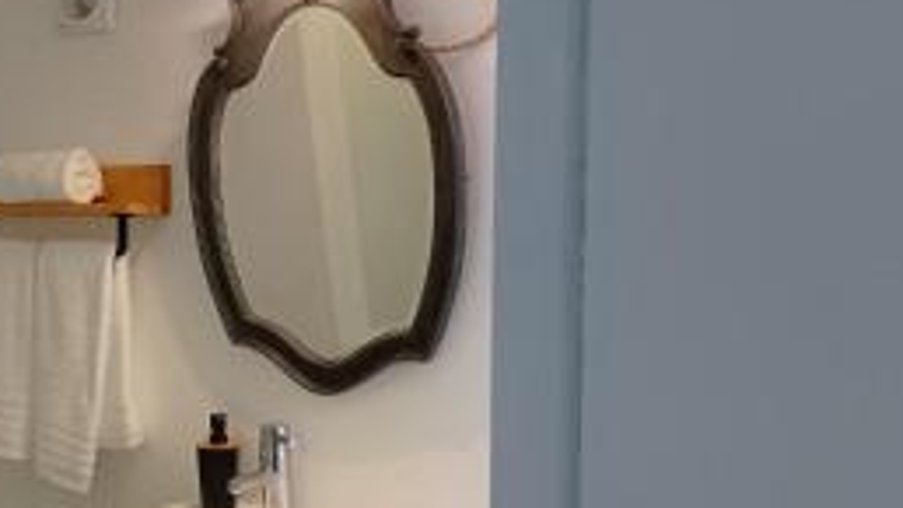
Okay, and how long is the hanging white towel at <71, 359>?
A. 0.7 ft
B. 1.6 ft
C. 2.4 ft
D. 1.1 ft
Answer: D.
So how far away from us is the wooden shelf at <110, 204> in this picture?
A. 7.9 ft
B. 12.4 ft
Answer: A.
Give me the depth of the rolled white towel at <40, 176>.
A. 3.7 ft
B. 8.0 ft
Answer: B.
